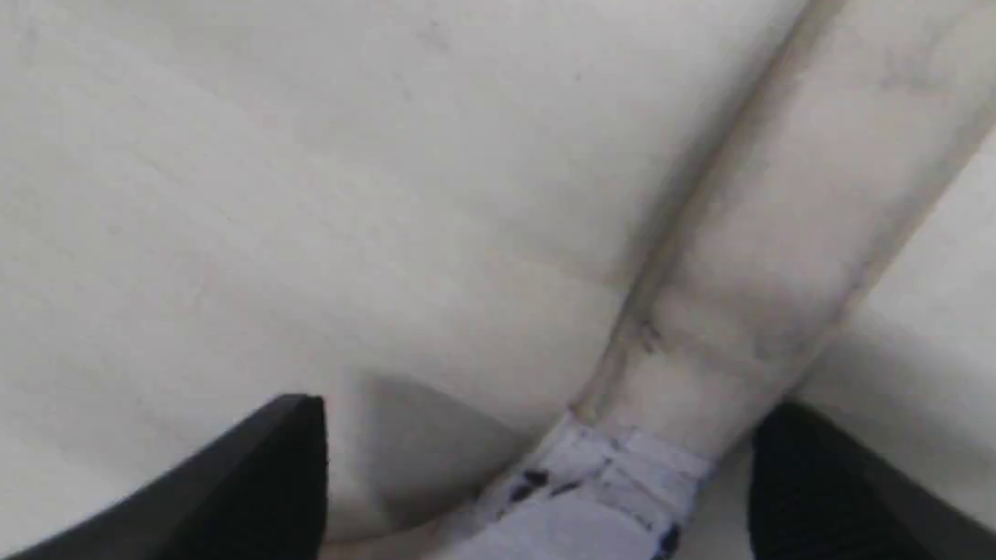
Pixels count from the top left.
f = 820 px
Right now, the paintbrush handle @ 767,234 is 4.6 cm from the gripper tips.
